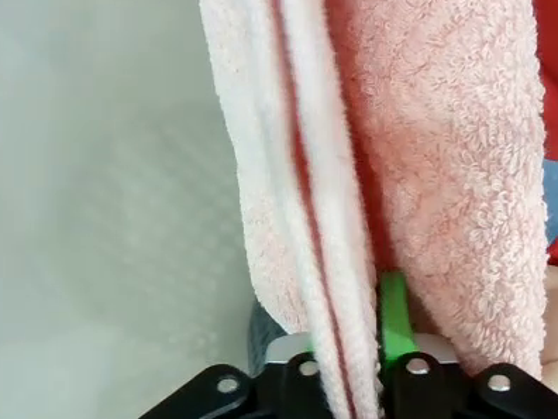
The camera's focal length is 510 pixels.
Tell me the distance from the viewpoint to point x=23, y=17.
44.0 cm
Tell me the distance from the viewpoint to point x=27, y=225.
49.4 cm
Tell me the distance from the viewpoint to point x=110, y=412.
56.7 cm
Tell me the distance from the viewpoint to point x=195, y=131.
50.4 cm
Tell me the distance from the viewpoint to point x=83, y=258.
51.5 cm
